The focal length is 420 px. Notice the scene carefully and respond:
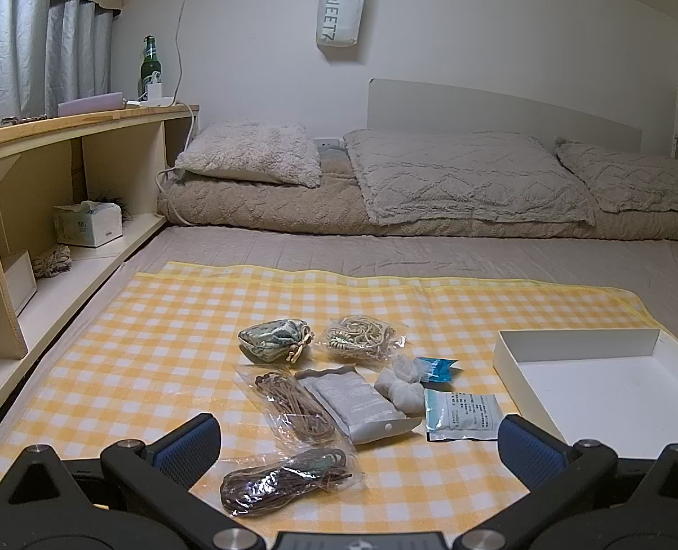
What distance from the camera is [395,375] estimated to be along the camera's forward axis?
1.536 feet

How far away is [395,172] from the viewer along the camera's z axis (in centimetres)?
108.4

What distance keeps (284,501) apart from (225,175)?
873 mm

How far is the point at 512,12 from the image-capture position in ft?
3.882

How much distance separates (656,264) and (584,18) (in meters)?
0.994

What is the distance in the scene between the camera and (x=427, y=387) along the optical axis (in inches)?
19.44

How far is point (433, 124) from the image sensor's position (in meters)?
1.339

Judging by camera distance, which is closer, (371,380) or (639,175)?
(371,380)

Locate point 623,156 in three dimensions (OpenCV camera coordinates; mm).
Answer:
(1040, -472, 1261)

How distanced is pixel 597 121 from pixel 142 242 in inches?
63.16

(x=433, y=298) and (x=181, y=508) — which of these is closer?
(x=181, y=508)

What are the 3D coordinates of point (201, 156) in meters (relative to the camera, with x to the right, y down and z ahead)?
(-0.345, -0.304, 0.996)

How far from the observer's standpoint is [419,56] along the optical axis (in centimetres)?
125.0

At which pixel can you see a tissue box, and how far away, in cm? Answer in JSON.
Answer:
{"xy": [87, 225], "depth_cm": 77.6}

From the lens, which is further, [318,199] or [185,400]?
[318,199]

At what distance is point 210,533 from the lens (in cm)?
5.9

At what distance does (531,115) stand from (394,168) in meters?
0.665

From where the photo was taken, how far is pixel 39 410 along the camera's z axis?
1.198 ft
